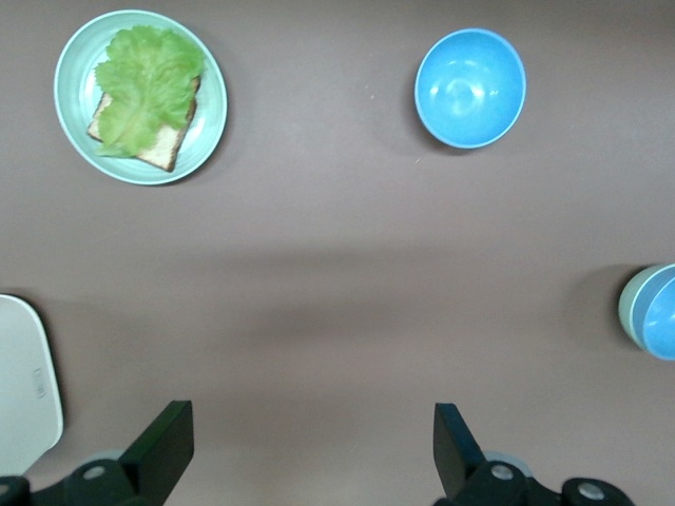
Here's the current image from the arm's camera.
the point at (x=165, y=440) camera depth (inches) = 5
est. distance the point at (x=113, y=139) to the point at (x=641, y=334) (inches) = 28
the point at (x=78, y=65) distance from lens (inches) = 19
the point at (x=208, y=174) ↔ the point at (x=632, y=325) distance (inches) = 24
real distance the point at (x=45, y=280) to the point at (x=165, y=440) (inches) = 21
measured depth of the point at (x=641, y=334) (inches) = 21
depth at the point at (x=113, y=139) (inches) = 19
